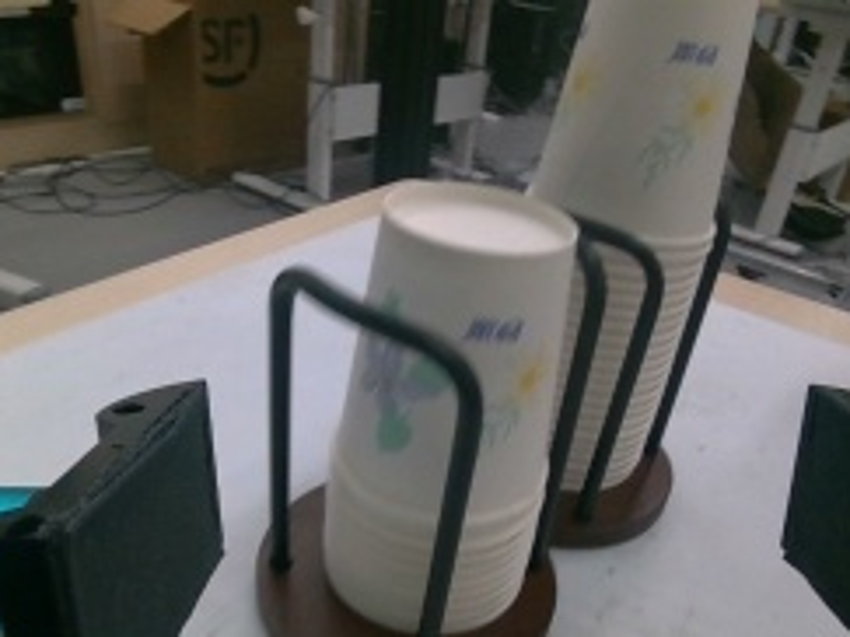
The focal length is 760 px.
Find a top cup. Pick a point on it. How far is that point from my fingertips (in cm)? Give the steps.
Where the fingertips would meet: at (498, 470), depth ≈ 11.4 cm
Top cup: at (631, 166), depth ≈ 25.1 cm
Ahead = object depth - fingertip depth = 25.1 - 11.4 = 13.7 cm
Right of the fingertips ≈ 5.6 cm
Down from the fingertips ≈ -9.1 cm
Total distance = √(ahead² + right² + down²) = √(13.7² + 5.6² + (-9.1)²) = 17.4 cm
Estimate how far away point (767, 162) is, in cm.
272.2
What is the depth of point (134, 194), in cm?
238.6
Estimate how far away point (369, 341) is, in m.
0.213
